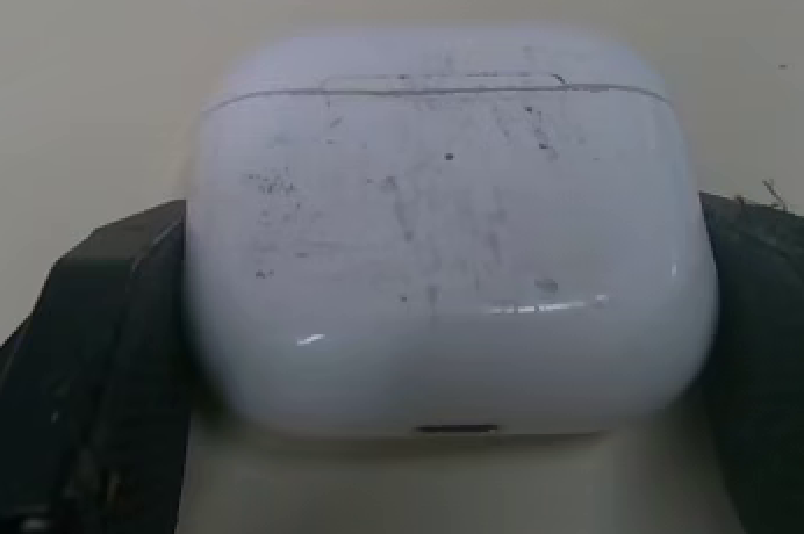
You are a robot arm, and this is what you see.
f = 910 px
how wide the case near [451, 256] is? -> 0.048 metres
